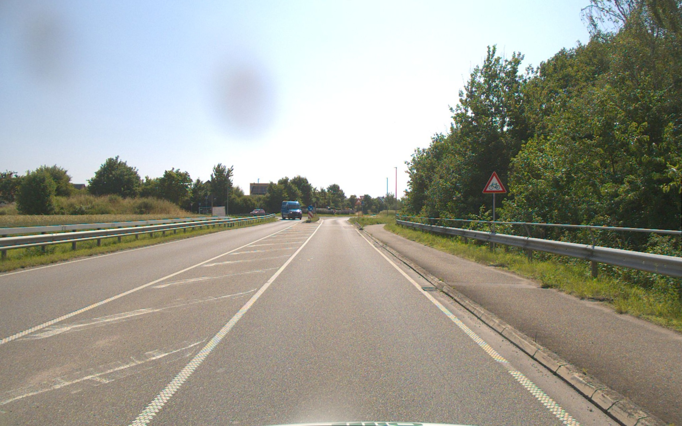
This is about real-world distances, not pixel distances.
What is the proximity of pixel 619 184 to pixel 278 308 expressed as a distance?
384 inches

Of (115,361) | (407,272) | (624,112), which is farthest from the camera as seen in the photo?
(624,112)

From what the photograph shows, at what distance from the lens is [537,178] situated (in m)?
22.3

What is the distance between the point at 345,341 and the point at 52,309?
4.89m

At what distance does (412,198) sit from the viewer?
4784 centimetres

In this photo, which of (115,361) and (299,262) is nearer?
(115,361)

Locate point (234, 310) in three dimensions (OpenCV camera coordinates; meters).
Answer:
(-1.74, 1.49, 8.89)

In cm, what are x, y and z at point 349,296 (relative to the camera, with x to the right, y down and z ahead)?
(5, 152, 1043)

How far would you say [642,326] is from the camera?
756 centimetres

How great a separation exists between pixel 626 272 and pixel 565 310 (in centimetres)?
400

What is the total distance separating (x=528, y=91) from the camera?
32.9 meters

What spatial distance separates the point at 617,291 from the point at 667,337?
11.4 feet

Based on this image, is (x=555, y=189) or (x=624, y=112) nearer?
(x=624, y=112)

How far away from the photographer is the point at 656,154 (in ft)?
46.9

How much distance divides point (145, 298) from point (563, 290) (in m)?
7.64

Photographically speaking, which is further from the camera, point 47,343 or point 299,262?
point 299,262

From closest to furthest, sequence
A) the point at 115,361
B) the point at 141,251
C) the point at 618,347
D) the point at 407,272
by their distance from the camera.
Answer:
the point at 115,361
the point at 618,347
the point at 407,272
the point at 141,251

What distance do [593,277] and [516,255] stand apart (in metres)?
6.06

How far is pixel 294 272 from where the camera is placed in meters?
14.4

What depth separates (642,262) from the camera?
10048mm

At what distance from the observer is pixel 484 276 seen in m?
13.3

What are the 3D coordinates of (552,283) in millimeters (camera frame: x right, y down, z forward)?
(4122, 1406, 11492)

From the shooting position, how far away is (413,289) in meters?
11.6
